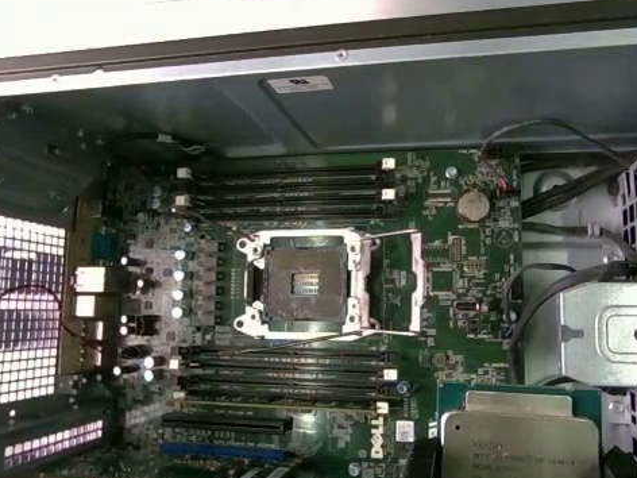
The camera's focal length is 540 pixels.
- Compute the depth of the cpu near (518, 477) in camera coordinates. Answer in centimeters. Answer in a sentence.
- In camera coordinates, the cpu near (518, 477) has a depth of 13.3 centimeters.
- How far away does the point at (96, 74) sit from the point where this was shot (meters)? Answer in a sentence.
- Seen from the camera, the point at (96, 74) lies at a depth of 0.246 meters.
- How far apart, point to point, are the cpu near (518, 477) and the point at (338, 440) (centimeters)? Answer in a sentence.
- The Euclidean distance from the cpu near (518, 477) to the point at (338, 440) measures 21.2 centimeters.
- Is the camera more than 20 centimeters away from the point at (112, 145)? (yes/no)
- Yes.
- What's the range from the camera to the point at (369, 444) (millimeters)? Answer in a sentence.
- The point at (369, 444) sits 326 millimeters from the camera.
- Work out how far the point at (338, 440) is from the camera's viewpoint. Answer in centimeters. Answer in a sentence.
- The z-distance from the camera to the point at (338, 440) is 33.1 centimeters.
